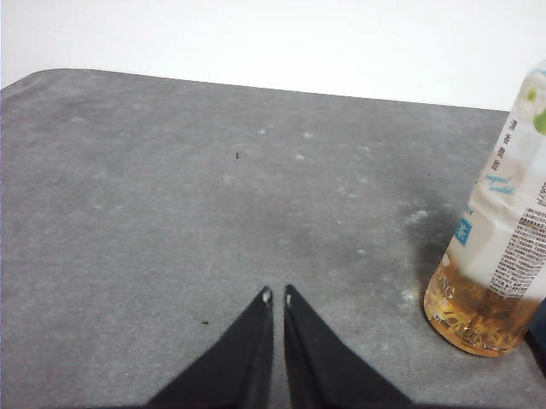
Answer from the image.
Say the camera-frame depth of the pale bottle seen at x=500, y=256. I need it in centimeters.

I'd estimate 21 centimeters.

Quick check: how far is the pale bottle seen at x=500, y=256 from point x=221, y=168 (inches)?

~12 inches

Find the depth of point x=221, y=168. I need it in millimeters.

The depth is 431 millimeters.

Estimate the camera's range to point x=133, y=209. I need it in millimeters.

Maybe 350 millimeters.

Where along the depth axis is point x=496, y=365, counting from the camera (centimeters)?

Looks like 25 centimeters.

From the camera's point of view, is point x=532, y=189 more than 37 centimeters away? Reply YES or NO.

NO

